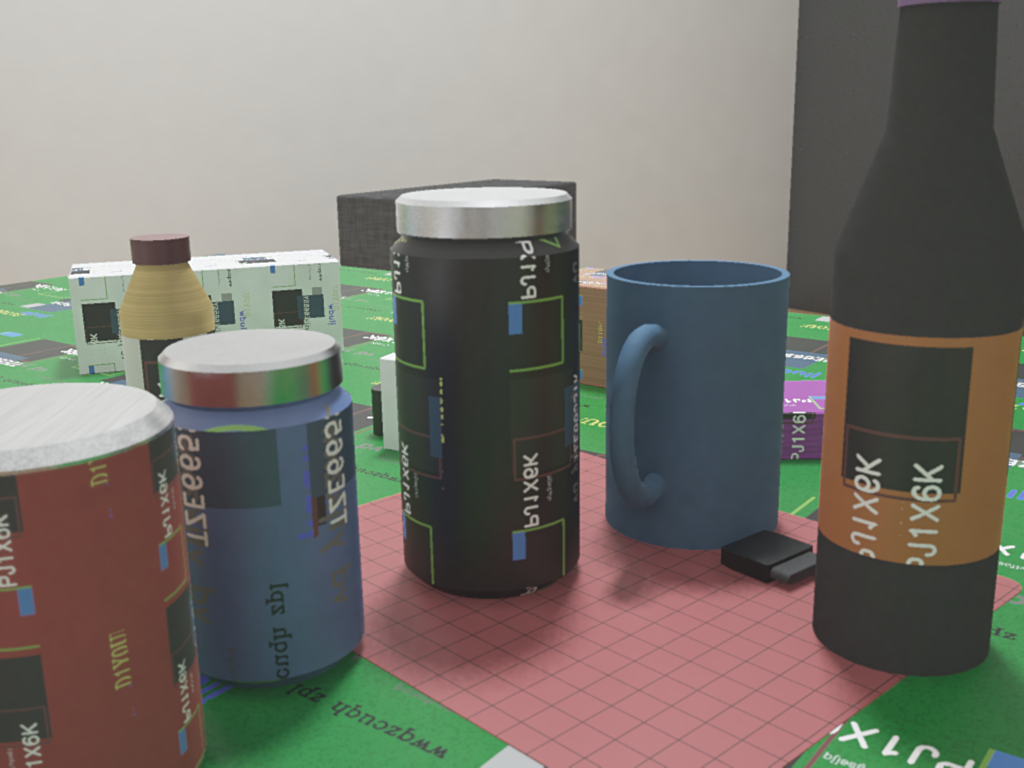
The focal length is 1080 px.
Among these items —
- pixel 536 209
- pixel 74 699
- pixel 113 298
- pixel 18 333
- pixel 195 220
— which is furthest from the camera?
pixel 195 220

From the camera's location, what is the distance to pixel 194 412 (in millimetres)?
337

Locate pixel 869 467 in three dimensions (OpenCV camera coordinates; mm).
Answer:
(116, 27, 351)

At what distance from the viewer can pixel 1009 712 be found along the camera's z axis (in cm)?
33.9

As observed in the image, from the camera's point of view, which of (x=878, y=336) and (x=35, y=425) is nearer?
(x=35, y=425)

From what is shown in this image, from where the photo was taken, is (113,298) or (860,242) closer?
(860,242)

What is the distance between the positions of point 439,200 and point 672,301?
11.1cm

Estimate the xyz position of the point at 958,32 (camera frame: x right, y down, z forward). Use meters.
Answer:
(0.134, -0.105, 0.323)

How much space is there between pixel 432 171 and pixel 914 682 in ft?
9.442

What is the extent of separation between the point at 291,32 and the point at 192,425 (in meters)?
2.650

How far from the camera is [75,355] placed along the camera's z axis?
86.0 cm

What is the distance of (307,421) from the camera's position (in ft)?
1.113

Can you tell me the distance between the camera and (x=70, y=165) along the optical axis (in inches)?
98.50

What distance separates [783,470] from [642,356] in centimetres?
17.4

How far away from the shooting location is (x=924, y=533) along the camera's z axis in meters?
0.347

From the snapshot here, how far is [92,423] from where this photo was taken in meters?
0.276

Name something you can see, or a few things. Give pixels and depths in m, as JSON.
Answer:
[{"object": "mug", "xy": [694, 400], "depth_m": 0.448}]

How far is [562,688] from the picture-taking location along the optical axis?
0.356 meters
